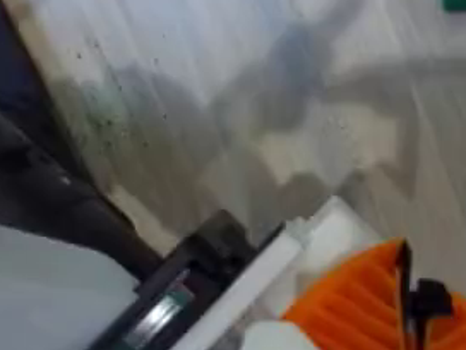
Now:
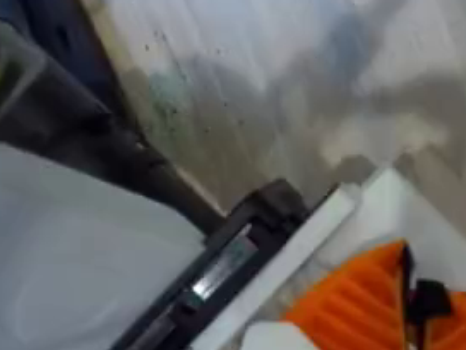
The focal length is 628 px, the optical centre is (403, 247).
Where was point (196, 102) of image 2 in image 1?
[133, 113]
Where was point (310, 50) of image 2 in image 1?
[255, 61]
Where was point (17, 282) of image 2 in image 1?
out of view
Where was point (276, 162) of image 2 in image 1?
[221, 177]
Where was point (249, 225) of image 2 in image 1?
[186, 271]
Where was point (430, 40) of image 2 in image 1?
[381, 52]
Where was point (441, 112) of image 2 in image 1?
[392, 126]
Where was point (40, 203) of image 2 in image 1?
out of view
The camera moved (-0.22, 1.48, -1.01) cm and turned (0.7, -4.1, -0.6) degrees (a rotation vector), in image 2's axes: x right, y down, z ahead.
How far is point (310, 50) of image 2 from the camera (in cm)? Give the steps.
Match in image 1: (255, 61)
Lens distortion: small
Corrected for the turn = (255, 61) rotated by (-0.7, 4.1, 0.6) degrees = (304, 71)
Shift in y = 71 - 50 = 21 px
Pixels from centre = 71 - 247 = -176 px
Depth = (focal length · move down - pixels from centre · move ahead) / shift = (628 · 1.48 - (-176) · (-1.01)) / 21 = (929.44 - 177.76) / 21 = 751.68 / 21 = 35.8 cm
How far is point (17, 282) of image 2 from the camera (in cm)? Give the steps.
Match in image 1: out of view, so can't triangulate
Depth by eye ≈ 15.2 cm
